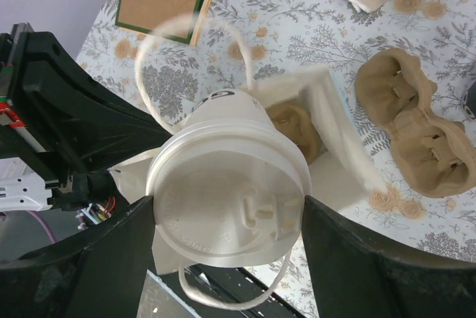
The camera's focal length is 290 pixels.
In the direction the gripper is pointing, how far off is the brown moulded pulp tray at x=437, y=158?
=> 7.4in
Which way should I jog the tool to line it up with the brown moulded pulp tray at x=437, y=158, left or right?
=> right
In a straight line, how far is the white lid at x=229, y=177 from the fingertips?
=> 0.8in
